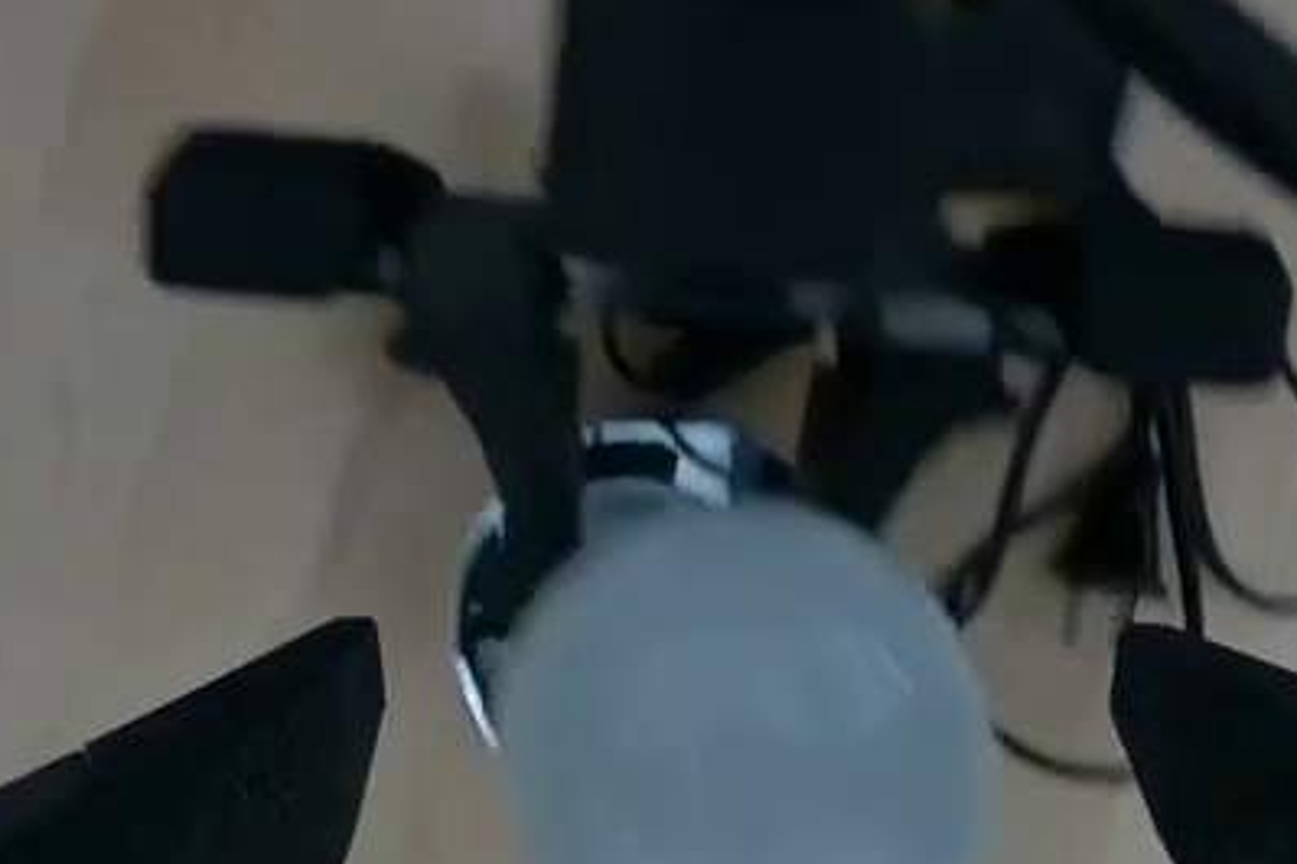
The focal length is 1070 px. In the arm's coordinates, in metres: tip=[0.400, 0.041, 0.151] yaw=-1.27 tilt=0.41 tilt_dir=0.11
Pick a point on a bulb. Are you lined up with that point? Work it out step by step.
Bulb: pixel (734, 767)
Where the gripper would land: (723, 640)
Error right in the image: about 0.002 m
Error up in the image: about -0.015 m
Image right, in the arm's axes = (cos(yaw), sin(yaw)) = (cos(-1.27), sin(-1.27)) = (0.296, -0.955)
Image up, in the arm's axes = (-sin(yaw), cos(yaw)) = (0.955, 0.296)
Move = error right * image right + error up * image up = 0.002 * (0.296, -0.955) + (-0.015) * (0.955, 0.296) = (-0.014, -0.006) m
Target = tip + move = (0.400, 0.041) + (-0.014, -0.006) = (0.386, 0.035) m
Length of the move = sqrt((-0.014)^2 + (-0.006)^2) = 0.015 m
Lined up (within 0.02 m)? 0.015 < 0.02, so yes
